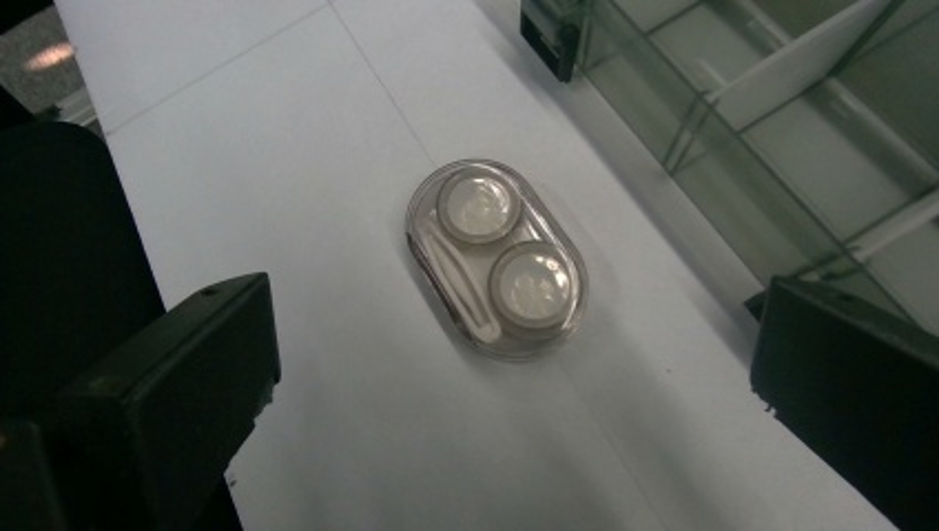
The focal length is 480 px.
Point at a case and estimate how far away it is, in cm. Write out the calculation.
Pixel: (494, 259)
Edges: (441, 166), (550, 341)
Apparent size = sqrt((550 - 441)**2 + (341 - 166)**2) = 206 px
True size ~ 6.2 cm
Distance = focal length * true size / apparent size = 480 * 6.2 / 206 = 14.4 cm
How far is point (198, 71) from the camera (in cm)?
19.7
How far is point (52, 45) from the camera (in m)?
1.098
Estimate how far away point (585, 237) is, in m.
0.155
